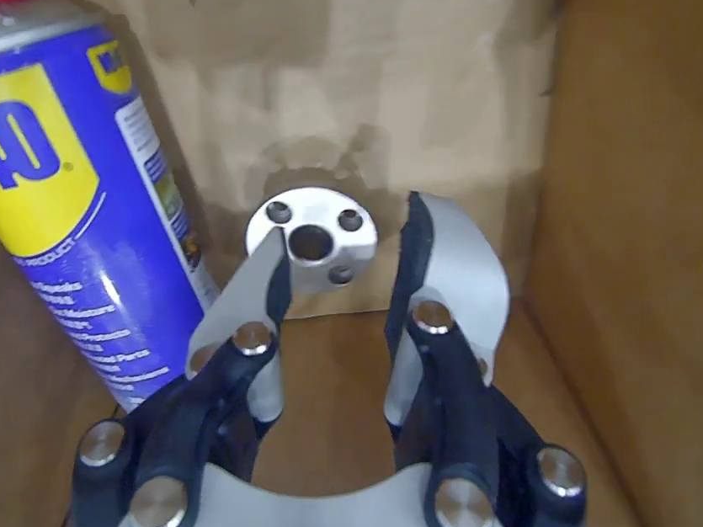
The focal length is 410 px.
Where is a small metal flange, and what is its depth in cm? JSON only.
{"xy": [311, 208], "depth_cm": 17.4}
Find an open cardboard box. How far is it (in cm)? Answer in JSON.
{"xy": [688, 140], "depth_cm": 9.2}
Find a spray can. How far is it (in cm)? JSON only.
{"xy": [58, 197], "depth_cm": 12.2}
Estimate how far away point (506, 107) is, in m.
0.160
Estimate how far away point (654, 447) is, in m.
0.118
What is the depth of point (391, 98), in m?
0.160
